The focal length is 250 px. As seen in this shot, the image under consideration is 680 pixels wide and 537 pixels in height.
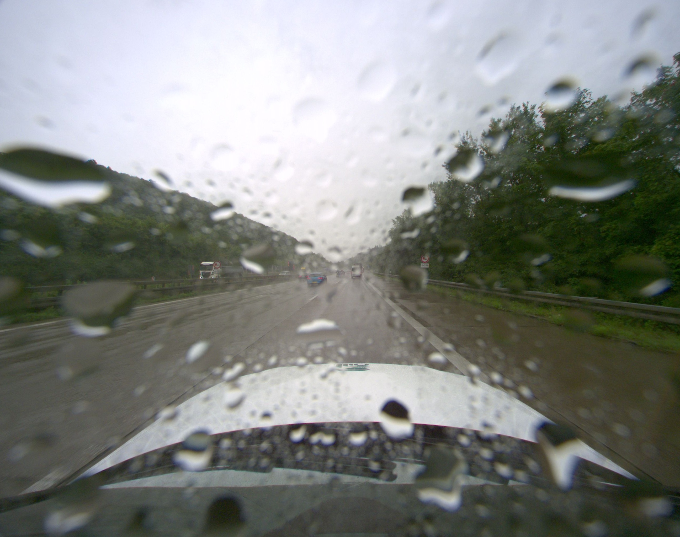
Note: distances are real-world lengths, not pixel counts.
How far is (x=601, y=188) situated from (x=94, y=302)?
2114 cm

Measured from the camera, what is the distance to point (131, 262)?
41.3 metres

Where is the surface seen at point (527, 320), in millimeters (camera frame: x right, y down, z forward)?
(5484, 1577, 7648)

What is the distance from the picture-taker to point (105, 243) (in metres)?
39.1

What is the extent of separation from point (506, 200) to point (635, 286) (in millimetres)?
7865

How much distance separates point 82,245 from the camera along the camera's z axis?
35832mm

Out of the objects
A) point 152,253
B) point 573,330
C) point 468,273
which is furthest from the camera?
point 152,253

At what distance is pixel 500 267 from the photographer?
653 inches

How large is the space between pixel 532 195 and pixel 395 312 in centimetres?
1058

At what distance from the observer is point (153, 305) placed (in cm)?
1281

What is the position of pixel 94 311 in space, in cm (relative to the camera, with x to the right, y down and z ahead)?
(-1027, 181, 1043)

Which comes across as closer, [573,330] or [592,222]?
[573,330]

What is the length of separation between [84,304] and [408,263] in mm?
21011

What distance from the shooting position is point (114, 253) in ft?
134

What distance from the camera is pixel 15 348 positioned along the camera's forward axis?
5.39m

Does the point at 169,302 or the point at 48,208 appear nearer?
the point at 169,302

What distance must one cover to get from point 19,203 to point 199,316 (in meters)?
28.8

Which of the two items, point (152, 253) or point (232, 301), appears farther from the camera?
point (152, 253)

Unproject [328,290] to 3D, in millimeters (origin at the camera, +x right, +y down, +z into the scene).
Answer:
(-1231, 1772, 19330)

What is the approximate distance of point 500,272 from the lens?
1669 cm

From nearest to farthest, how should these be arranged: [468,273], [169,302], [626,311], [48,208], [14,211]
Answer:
[626,311] → [169,302] → [468,273] → [14,211] → [48,208]

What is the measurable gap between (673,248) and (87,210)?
5936 centimetres

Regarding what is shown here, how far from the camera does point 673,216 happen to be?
780 centimetres
